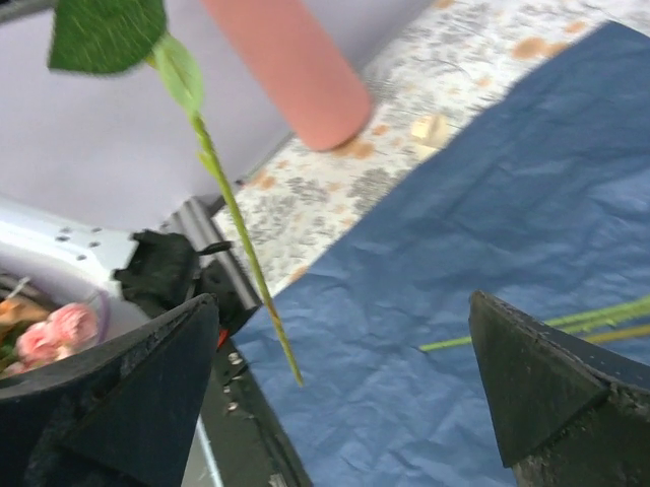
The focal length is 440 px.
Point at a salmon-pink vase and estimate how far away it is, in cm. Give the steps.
Location: (288, 51)
Endpoints: (259, 81), (326, 33)
Size in pixels = √((326 − 259)² + (81 − 33)²) = 82 px
Real size ≈ 10.9 cm
Depth = focal length × real size ÷ size in pixels = 440 × 10.9 ÷ 82 = 58.5 cm
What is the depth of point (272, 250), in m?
0.593
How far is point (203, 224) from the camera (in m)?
0.718
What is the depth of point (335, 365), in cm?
43.6
